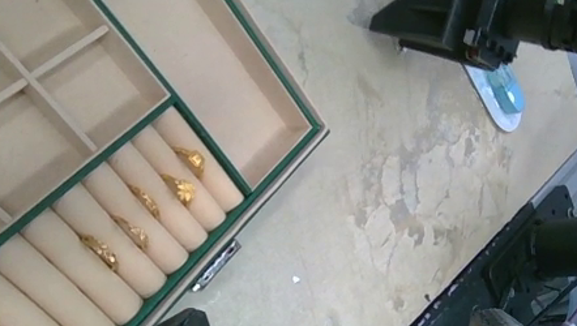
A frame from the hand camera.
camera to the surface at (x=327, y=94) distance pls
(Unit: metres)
about 0.44 metres
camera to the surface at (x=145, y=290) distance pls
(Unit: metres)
about 0.28 metres
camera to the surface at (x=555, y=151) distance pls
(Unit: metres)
about 0.65 metres
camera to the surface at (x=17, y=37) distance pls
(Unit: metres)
about 0.28 metres
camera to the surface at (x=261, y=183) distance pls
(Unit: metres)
about 0.33 metres
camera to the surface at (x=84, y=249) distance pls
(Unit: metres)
about 0.27 metres
